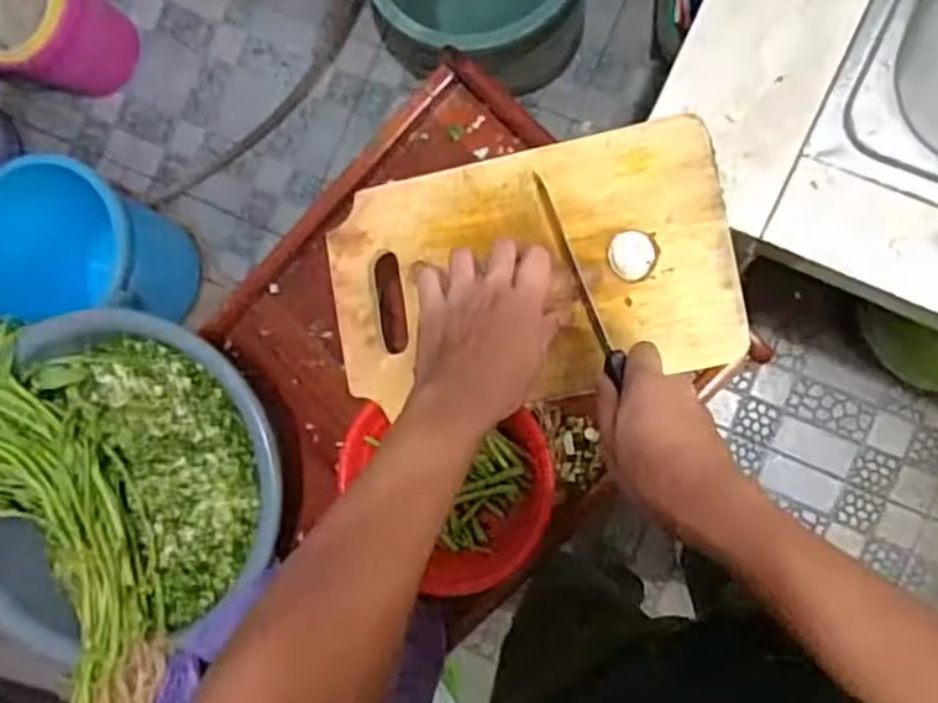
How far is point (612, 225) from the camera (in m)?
0.55
